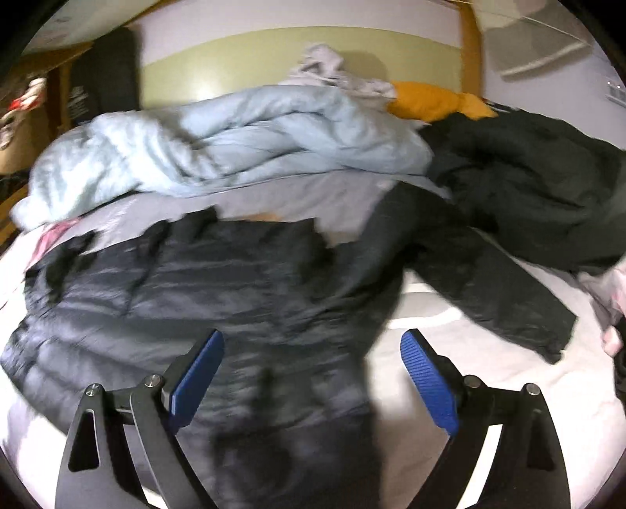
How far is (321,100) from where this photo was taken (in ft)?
1.685

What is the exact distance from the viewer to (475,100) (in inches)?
22.58

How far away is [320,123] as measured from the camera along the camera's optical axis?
55.5 cm

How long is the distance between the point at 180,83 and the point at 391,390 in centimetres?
119.4

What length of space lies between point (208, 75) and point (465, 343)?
114.4cm

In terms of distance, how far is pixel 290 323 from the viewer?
219 millimetres

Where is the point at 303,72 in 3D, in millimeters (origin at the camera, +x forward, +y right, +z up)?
(653, -34, 669)

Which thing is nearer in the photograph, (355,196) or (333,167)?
(355,196)

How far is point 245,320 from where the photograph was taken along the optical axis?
23.3cm

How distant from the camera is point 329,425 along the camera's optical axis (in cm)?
15.3

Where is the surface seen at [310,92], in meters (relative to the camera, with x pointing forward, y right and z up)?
(0.508, -0.006, 0.438)

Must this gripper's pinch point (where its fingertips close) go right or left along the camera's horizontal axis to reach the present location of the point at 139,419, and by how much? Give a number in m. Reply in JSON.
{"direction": "left", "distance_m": 0.053}

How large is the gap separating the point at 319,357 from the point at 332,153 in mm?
538

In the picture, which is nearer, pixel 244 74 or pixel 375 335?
pixel 375 335

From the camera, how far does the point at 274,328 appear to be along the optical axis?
0.222 metres

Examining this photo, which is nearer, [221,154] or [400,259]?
[400,259]

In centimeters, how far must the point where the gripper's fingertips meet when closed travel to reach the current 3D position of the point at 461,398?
8.6

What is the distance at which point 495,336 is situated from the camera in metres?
0.198

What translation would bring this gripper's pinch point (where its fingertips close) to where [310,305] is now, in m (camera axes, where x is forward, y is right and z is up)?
(0.096, -0.003, -0.005)

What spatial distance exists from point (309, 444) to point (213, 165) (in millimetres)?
614

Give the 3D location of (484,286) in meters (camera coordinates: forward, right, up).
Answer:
(0.238, 0.210, -0.029)

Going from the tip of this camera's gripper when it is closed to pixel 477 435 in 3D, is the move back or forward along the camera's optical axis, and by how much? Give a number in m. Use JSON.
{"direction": "back", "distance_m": 0.086}

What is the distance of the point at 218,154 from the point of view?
21.96 inches

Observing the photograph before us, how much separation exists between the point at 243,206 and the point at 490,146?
19.02 inches

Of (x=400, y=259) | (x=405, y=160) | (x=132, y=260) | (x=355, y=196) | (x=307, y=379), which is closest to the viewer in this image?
(x=307, y=379)

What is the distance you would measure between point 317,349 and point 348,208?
12.83 inches

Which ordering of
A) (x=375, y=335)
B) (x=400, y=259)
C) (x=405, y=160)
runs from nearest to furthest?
1. (x=375, y=335)
2. (x=400, y=259)
3. (x=405, y=160)
